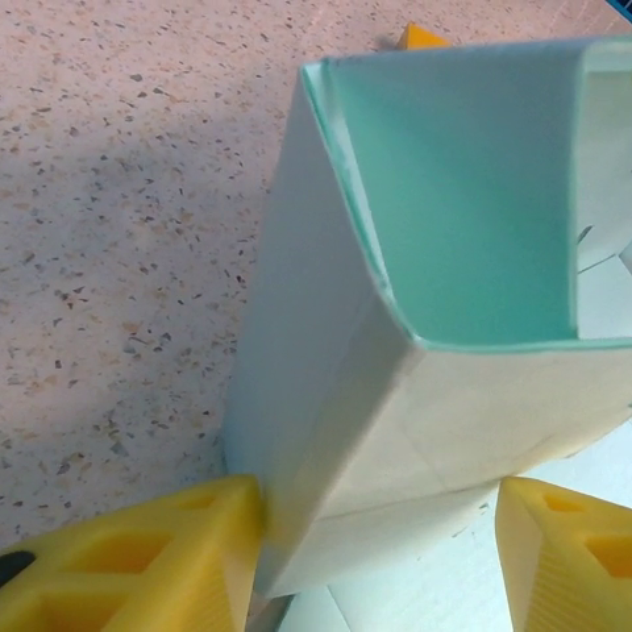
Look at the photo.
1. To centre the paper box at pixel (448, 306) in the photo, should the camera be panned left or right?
Right
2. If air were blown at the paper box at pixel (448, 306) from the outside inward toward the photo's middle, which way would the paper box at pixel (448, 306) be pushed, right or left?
Left
